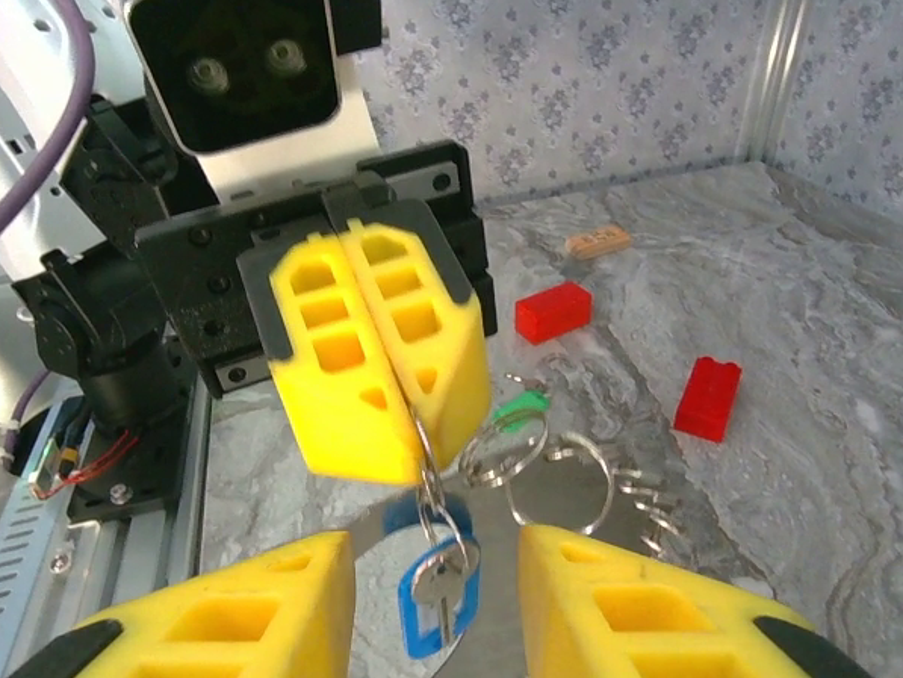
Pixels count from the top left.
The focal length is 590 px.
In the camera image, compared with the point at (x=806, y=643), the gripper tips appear higher.
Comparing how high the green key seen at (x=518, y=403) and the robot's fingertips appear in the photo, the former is higher.
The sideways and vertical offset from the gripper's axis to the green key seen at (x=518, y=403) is 2.6 inches right and 6.3 inches down.
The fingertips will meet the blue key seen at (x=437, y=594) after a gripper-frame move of 0.0 inches right, 1.0 inches down and 0.6 inches forward.
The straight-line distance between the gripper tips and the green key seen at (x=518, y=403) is 13.7 inches.
